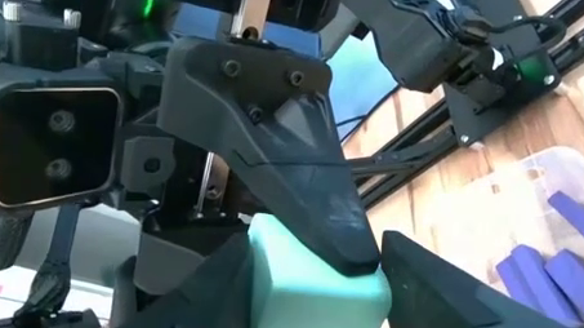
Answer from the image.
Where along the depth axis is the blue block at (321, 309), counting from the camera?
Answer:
9.0 cm
